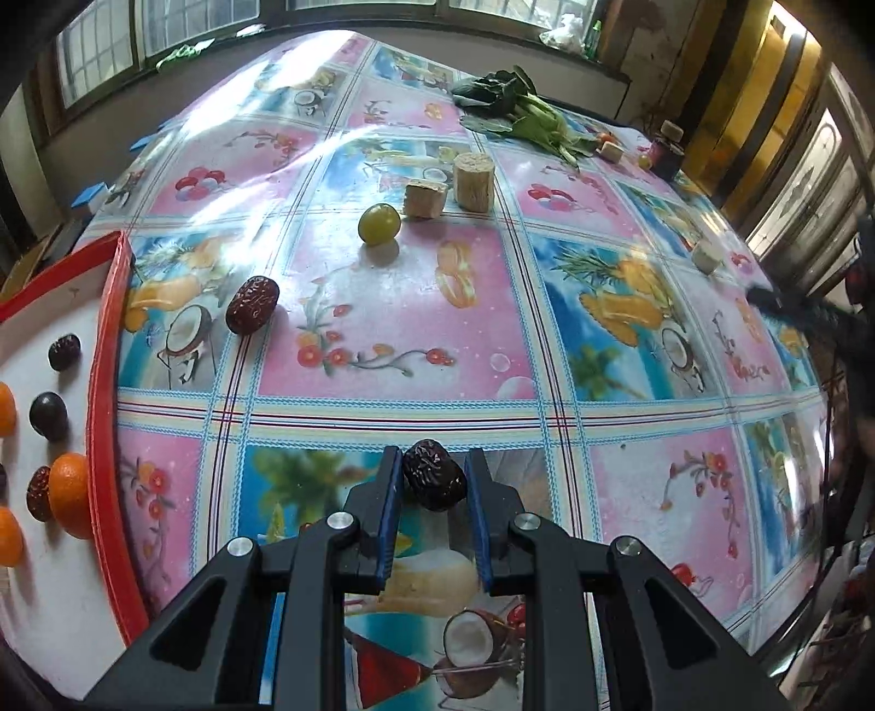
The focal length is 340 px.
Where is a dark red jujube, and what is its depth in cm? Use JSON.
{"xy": [435, 482], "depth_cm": 11.0}
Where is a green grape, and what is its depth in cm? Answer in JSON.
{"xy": [379, 224], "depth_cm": 17.3}
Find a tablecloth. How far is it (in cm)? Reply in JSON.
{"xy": [383, 328], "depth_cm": 15.8}
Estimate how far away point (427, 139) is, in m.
0.273
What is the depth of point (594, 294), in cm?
19.2
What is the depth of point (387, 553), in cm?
7.3
